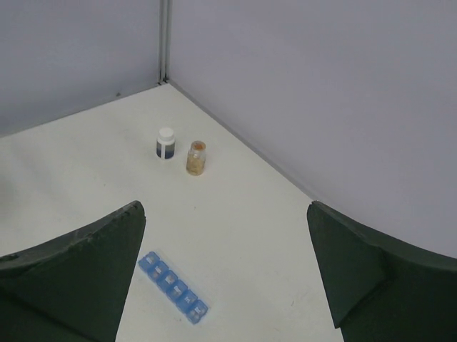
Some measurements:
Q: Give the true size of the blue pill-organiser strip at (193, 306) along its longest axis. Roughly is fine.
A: 17 cm.
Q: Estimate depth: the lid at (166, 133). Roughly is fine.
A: 74 cm.
